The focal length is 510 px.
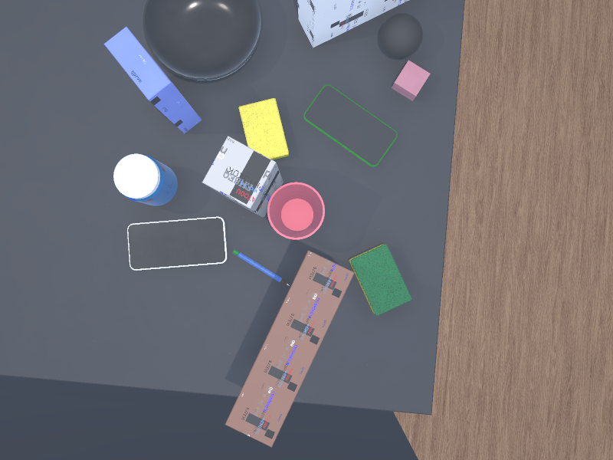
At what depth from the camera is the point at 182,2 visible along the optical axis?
32.41 inches

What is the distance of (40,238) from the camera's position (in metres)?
0.824

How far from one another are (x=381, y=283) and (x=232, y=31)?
18.70 inches

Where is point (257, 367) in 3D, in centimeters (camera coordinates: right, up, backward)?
(-5.3, -14.7, -54.1)

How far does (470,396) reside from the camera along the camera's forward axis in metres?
1.499

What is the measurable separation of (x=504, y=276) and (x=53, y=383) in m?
1.243

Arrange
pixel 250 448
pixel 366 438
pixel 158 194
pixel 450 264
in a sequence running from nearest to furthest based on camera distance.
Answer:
1. pixel 158 194
2. pixel 250 448
3. pixel 366 438
4. pixel 450 264

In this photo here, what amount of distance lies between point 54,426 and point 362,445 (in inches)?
22.26

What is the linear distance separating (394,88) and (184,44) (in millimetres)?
352

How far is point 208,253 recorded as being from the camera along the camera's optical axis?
0.815 metres

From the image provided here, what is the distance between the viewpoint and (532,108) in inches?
60.24

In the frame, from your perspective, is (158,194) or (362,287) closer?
(158,194)

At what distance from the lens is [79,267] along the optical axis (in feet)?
2.699

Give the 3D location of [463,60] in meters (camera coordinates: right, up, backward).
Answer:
(0.478, 0.515, -1.536)

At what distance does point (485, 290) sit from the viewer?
151.1cm

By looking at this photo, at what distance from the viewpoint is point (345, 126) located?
822 millimetres

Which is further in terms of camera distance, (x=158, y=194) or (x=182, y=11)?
(x=182, y=11)
